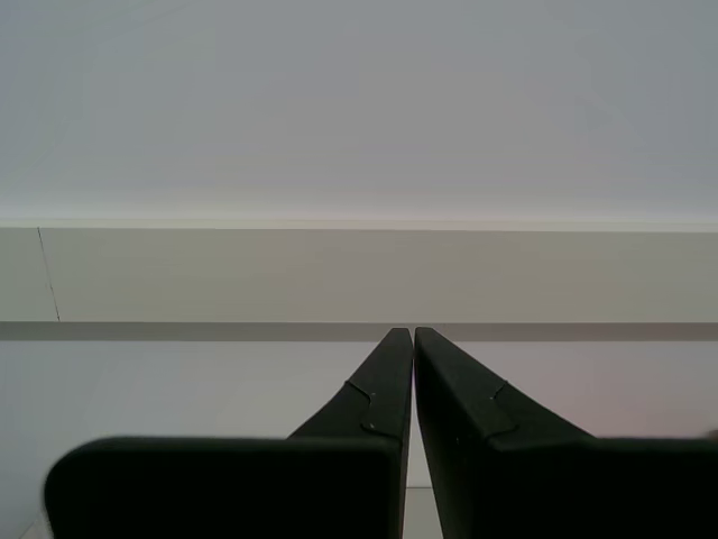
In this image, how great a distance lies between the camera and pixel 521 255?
42.8 cm

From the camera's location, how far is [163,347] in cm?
49.0

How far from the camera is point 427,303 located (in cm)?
45.2

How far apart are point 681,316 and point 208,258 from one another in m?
0.490

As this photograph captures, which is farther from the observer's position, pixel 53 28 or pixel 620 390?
pixel 620 390

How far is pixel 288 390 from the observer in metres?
0.512

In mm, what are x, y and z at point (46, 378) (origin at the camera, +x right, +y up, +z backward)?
(-378, -127, -506)

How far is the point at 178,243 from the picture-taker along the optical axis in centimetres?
42.7

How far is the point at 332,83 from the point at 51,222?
0.304 metres

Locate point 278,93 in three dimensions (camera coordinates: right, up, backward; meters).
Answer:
(-0.080, 0.156, -0.385)

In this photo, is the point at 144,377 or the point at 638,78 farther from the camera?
the point at 144,377

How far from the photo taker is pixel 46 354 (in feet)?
1.620

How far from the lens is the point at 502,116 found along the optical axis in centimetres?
39.4

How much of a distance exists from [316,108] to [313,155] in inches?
1.63

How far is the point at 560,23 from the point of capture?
36.7 centimetres

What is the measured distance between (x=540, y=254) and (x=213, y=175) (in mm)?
322

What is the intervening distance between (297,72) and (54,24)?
0.205 meters

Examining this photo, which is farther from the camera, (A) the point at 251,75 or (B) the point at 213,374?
(B) the point at 213,374

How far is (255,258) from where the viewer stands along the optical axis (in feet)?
1.424

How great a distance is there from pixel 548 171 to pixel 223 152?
0.996ft

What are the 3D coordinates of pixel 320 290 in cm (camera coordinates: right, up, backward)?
(-5.1, -2.0, -44.7)
